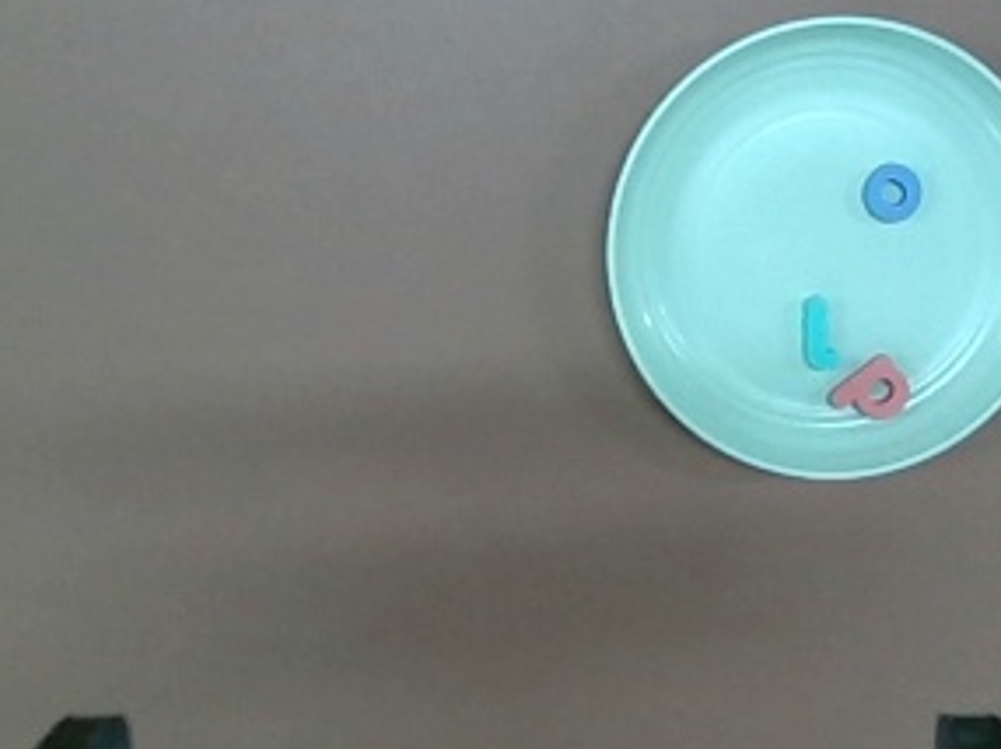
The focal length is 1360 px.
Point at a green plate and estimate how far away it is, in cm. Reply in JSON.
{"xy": [740, 218], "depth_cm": 58.8}
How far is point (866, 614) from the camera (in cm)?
61.8
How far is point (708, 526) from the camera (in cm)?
60.8
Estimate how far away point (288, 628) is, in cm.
59.9
